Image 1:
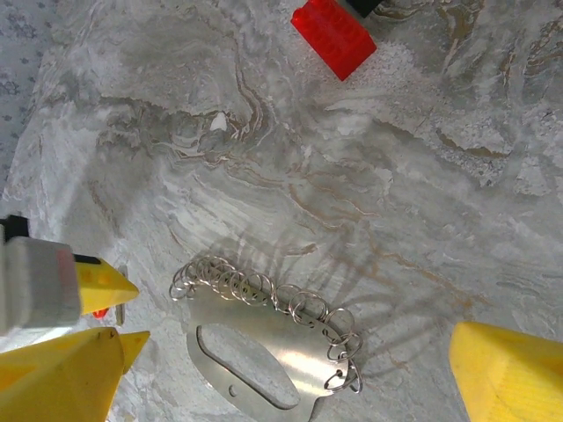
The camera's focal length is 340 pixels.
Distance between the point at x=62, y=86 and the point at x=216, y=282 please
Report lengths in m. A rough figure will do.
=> 0.48 m
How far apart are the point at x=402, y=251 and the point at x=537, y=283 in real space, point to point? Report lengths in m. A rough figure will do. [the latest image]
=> 0.06 m
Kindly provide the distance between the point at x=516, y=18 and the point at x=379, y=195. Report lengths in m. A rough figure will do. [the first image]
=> 0.12 m
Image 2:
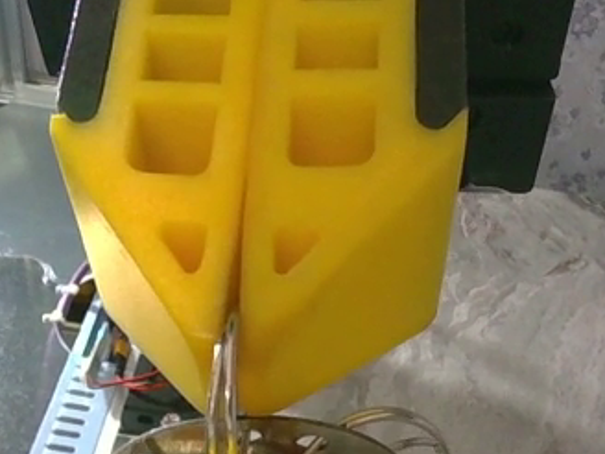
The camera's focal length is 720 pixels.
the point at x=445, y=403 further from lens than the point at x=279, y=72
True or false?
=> true
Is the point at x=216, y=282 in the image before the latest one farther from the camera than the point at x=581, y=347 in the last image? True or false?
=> false
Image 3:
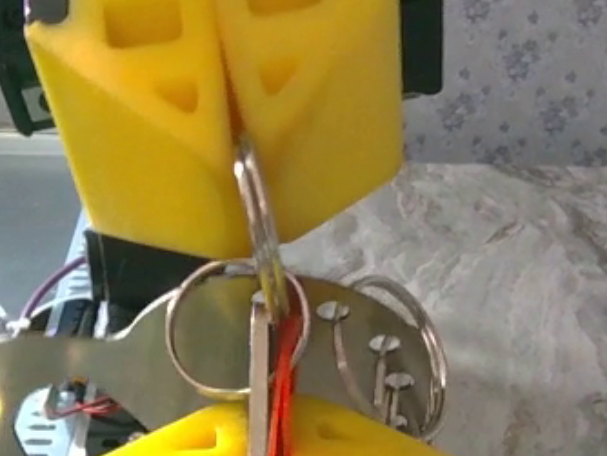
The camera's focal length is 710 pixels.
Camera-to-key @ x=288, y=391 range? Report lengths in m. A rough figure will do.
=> 0.08 m
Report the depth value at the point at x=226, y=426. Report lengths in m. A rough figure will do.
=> 0.09 m
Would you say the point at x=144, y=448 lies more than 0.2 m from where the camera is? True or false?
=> false
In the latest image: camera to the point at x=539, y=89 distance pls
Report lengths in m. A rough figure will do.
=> 0.78 m
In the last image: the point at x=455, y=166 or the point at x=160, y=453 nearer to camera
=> the point at x=160, y=453
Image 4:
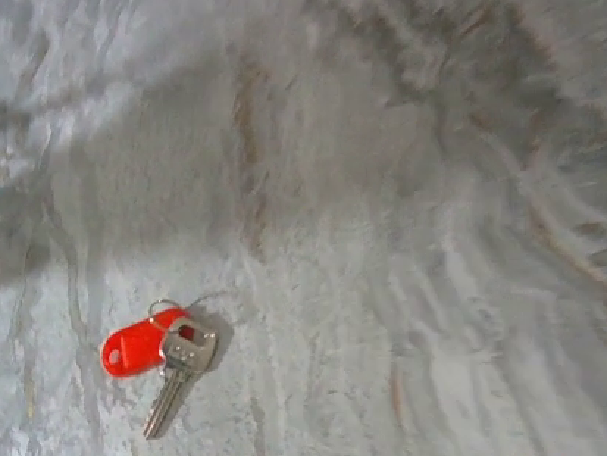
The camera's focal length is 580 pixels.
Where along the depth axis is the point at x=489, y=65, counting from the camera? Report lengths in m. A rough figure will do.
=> 0.25 m
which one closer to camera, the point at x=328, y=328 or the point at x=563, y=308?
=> the point at x=563, y=308
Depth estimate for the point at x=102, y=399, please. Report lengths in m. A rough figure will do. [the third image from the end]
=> 0.48 m
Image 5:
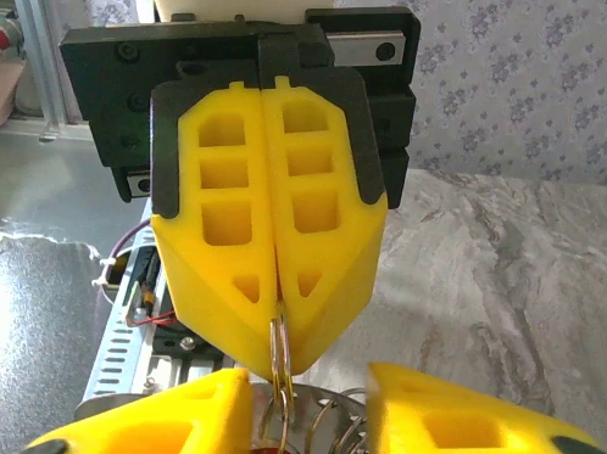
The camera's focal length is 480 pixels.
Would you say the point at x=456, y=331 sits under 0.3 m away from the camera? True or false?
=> false
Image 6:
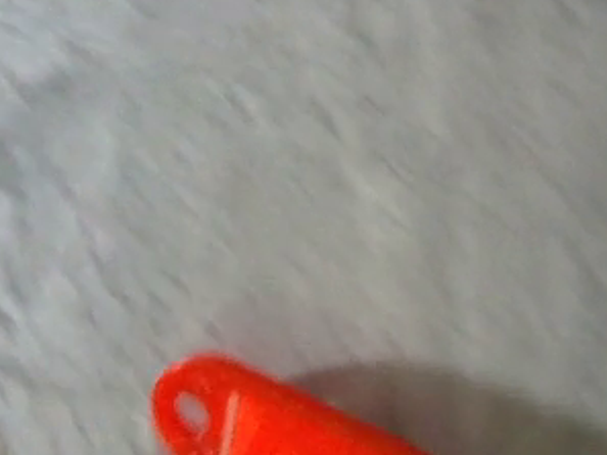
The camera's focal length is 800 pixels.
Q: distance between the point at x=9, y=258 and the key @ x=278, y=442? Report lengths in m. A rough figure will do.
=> 0.05 m
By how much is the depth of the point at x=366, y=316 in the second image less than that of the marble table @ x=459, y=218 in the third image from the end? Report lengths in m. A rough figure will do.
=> 0.14 m
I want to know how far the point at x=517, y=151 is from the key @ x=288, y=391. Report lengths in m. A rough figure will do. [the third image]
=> 0.79 m
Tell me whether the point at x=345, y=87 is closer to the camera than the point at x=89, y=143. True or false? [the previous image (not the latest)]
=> true
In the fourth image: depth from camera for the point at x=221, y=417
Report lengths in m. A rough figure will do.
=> 0.23 m
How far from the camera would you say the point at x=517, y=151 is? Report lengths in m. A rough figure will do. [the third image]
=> 0.82 m
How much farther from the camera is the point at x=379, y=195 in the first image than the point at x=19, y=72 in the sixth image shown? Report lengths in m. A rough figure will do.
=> 0.08 m
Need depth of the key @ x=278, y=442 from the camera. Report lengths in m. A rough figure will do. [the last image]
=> 0.11 m
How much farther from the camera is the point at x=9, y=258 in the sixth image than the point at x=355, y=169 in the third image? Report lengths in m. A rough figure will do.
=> 0.03 m
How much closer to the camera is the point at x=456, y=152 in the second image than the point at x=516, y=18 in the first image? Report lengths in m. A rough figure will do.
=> 0.10 m
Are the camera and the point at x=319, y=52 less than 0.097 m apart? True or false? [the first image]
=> false
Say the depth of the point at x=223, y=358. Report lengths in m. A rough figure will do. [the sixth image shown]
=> 0.12 m
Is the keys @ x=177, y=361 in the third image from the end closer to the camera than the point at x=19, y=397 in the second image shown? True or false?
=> true
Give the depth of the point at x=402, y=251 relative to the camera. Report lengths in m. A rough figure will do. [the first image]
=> 0.20 m
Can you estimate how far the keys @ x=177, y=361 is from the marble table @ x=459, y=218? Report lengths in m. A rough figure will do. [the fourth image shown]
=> 0.13 m
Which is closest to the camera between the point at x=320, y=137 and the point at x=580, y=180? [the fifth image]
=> the point at x=320, y=137
